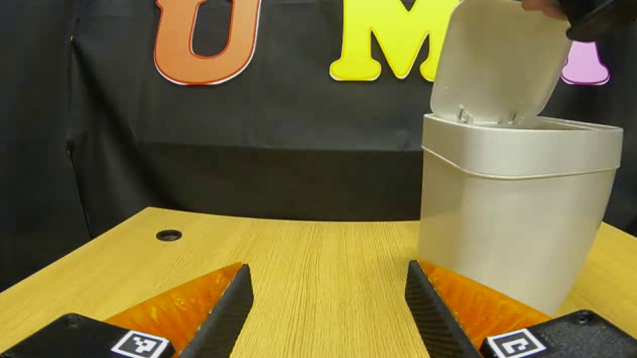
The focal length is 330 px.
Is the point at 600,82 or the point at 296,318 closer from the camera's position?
the point at 296,318

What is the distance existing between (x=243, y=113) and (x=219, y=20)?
251 millimetres

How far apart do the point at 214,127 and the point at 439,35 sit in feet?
1.809

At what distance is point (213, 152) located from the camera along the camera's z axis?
26.77 inches

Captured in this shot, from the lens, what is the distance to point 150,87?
0.644 meters

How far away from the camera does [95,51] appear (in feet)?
1.974

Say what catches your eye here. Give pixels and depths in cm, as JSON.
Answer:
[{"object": "counter", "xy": [320, 309], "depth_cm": 38.3}]

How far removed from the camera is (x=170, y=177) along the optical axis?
0.696 metres

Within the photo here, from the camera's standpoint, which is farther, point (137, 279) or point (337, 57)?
point (337, 57)

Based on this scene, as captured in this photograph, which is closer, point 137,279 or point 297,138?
point 137,279

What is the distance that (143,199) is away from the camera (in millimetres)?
718

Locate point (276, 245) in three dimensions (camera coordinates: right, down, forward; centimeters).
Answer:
(-7.5, 13.7, 57.2)

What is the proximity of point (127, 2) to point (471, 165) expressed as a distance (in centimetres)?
84.0

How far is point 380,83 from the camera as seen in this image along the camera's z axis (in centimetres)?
64.8

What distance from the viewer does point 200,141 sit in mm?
675

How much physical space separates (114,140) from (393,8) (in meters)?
0.742

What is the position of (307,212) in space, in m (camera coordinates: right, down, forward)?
(-0.025, 0.085, 0.708)

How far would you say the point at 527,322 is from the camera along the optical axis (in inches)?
3.38
